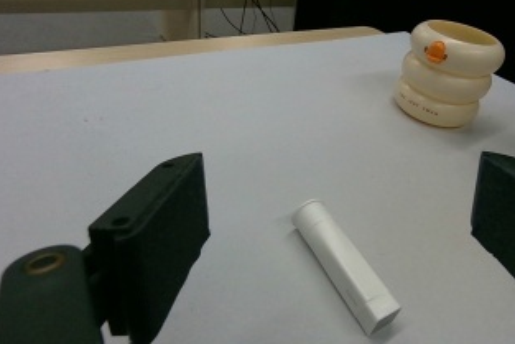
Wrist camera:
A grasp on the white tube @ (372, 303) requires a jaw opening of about 2 cm.
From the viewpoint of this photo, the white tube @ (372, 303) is 20 cm away.
